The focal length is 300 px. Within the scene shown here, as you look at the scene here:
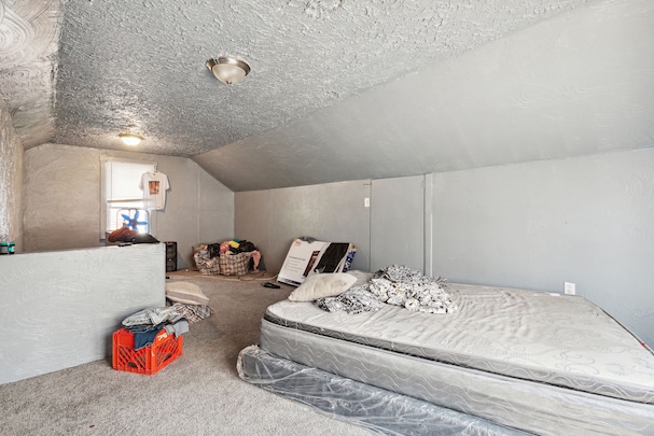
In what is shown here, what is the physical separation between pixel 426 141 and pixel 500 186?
36.6 inches

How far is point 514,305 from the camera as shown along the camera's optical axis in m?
2.28

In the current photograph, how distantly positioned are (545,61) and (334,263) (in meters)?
3.16

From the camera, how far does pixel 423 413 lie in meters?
1.45

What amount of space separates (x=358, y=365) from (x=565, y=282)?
245cm

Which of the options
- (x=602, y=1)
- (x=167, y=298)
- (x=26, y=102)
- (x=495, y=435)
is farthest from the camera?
(x=167, y=298)

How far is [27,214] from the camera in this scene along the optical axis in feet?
14.3

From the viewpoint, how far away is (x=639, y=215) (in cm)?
257

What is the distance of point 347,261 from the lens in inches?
172

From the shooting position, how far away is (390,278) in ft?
8.89

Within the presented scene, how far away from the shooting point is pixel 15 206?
3190mm

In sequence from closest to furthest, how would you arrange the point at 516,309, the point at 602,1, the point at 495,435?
the point at 495,435
the point at 602,1
the point at 516,309

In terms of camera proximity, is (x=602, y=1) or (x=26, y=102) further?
(x=26, y=102)

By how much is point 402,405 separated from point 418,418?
0.29 feet

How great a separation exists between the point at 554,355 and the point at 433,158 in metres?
2.48

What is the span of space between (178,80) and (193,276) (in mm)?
3735

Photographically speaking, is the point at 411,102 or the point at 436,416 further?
the point at 411,102

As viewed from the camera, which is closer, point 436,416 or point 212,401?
point 436,416

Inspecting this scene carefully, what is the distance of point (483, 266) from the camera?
335 centimetres

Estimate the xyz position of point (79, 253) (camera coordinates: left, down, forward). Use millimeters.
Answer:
(1873, 269, 2211)

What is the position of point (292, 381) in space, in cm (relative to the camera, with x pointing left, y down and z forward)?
(21, 98, 179)

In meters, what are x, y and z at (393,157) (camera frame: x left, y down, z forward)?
(-0.83, -0.75, 3.74)

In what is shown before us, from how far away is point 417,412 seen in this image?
1.46 metres
